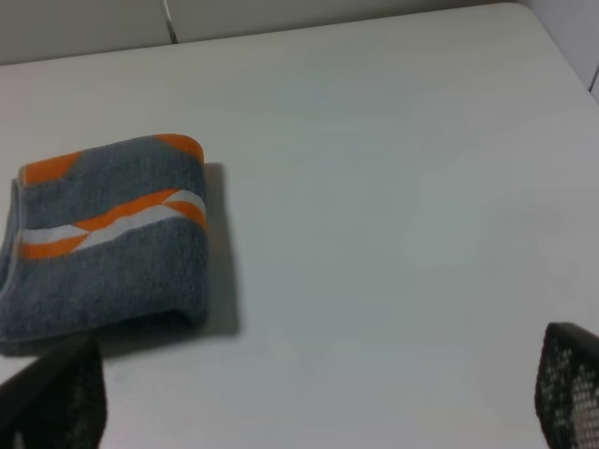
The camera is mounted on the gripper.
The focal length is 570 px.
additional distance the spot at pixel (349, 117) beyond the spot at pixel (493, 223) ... 8 centimeters
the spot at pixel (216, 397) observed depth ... 38 centimeters
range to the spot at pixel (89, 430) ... 12 centimeters
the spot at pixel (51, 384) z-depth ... 10 centimeters
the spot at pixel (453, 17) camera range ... 63 centimeters
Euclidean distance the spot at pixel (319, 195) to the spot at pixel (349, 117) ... 10 centimeters
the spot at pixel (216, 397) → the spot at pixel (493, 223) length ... 25 centimeters
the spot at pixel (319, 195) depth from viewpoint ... 48 centimeters
